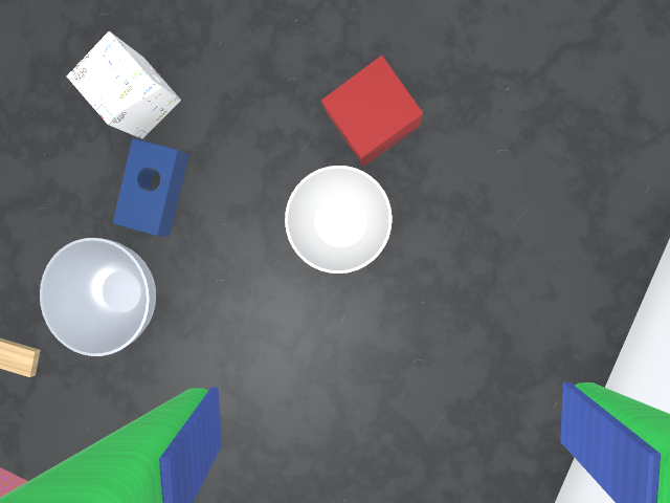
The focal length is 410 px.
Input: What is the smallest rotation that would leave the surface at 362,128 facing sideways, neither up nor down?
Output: Approx. 90°.
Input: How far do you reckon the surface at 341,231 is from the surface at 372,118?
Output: Approx. 12.1 cm.
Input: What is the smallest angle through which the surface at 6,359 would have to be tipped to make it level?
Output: Approx. 0°.
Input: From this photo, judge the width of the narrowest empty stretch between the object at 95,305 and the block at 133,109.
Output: Approx. 11.7 cm.
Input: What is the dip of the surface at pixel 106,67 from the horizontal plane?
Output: Approx. 0°.
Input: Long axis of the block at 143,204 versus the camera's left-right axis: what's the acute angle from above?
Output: Approx. 75°.
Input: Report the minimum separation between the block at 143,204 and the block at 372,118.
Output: Approx. 16.5 cm.
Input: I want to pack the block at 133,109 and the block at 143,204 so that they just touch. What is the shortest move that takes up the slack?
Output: Approx. 0.7 cm.
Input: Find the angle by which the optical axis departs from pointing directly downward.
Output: Approx. 7°.
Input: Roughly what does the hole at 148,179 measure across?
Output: Approx. 2.7 cm.
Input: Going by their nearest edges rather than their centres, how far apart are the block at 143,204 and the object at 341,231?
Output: Approx. 13.4 cm.
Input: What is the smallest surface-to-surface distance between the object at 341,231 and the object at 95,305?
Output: Approx. 15.4 cm.
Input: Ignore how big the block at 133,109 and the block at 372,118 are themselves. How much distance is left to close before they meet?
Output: Approx. 17.1 cm.
